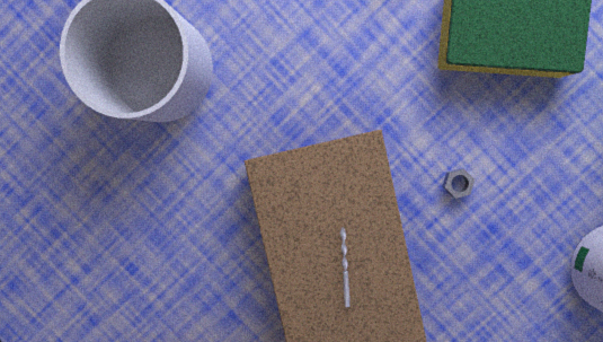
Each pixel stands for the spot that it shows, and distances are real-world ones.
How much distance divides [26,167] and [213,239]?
15.4cm

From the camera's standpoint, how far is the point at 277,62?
43.5 cm

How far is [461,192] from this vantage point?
1.397 feet

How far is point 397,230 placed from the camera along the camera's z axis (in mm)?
400

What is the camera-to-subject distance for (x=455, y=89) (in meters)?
0.432

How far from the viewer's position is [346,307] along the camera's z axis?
0.404m

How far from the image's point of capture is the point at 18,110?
17.45 inches

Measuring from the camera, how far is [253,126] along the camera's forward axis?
438mm

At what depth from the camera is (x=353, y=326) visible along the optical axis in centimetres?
40.4

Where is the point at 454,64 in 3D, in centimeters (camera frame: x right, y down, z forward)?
(10.4, -7.2, 40.0)

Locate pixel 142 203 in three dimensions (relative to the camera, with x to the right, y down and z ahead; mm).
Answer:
(-122, 25, 444)

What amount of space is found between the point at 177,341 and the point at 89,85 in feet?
0.671

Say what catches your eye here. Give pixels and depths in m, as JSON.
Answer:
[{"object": "sponge", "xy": [515, 26], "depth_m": 0.394}, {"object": "box", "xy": [382, 322], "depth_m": 0.404}, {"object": "nut", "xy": [467, 186], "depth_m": 0.428}, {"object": "mug", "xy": [132, 51], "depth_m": 0.434}]
